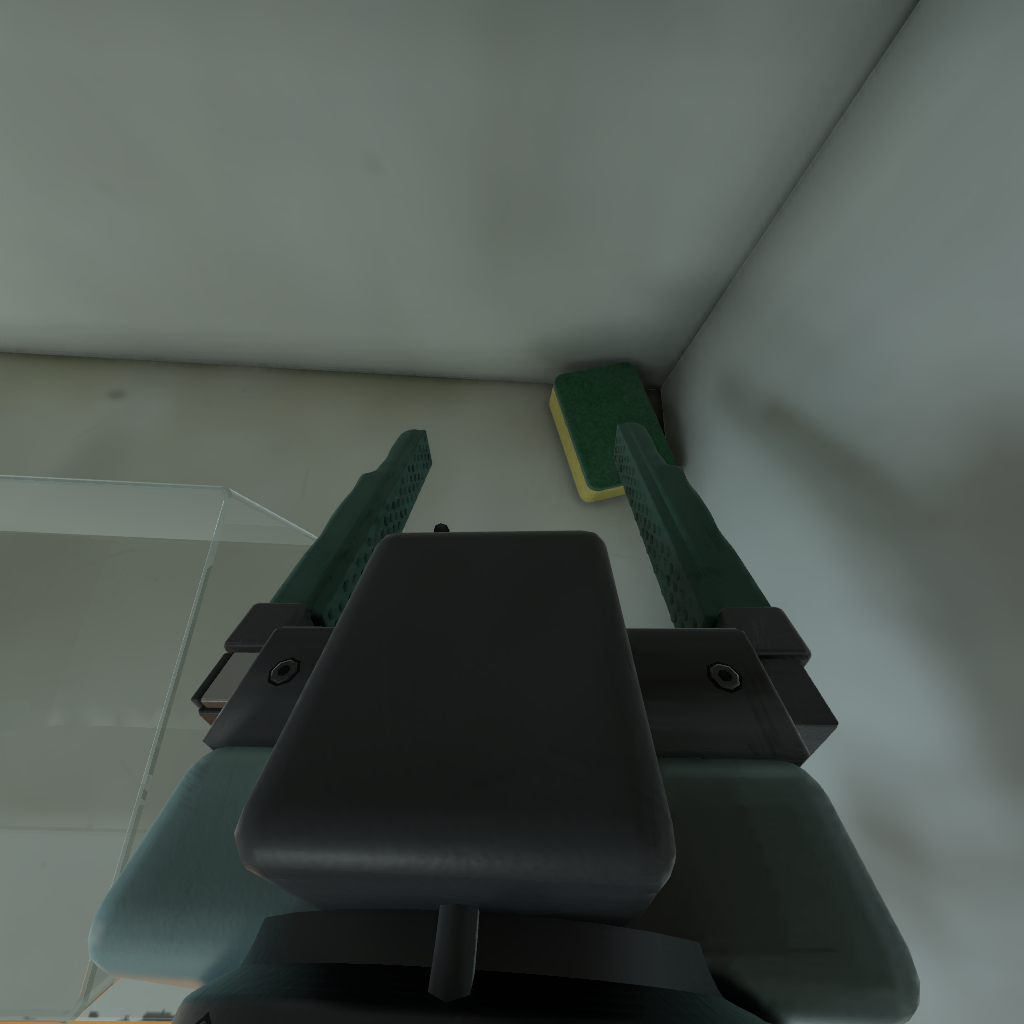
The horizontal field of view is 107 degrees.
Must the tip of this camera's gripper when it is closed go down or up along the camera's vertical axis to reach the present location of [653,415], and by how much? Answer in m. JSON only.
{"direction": "up", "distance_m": 0.041}

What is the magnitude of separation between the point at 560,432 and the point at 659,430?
2.83 inches

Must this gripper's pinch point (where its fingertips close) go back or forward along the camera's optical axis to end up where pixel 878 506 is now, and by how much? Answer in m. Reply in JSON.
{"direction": "back", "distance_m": 0.036}

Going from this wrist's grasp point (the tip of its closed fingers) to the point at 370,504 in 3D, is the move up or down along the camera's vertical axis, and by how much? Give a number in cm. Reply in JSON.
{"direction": "down", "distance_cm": 2.7}

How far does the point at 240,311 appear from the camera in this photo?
0.855ft

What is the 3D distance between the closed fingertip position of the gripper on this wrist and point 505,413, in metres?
0.152

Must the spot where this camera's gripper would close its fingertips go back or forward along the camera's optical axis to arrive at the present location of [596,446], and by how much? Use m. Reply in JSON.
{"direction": "forward", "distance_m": 0.101}

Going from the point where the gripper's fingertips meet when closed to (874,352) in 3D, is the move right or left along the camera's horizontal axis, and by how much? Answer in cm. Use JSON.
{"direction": "right", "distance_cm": 12.4}

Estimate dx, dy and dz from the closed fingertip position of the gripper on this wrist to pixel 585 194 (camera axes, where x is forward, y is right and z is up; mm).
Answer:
(18, 32, 124)

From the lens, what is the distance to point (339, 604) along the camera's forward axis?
0.090 m

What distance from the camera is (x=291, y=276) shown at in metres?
0.233

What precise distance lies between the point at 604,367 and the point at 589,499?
0.101 m

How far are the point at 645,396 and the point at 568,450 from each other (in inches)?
2.70

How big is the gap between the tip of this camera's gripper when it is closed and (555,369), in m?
0.165

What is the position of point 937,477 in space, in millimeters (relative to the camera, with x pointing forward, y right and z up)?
(113, 126, 10)

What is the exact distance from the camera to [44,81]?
0.153m

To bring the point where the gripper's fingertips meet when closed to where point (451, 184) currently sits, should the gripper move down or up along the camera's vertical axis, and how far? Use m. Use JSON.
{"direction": "up", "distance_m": 0.127}

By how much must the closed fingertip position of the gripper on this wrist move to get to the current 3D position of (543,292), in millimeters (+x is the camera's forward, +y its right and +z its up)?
(71, 16, 107)

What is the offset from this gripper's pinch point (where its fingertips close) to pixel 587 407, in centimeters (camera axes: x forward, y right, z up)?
(11.0, 5.1, 4.6)

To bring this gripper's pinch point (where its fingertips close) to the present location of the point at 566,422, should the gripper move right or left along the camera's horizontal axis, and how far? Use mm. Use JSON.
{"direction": "right", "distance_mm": 36}
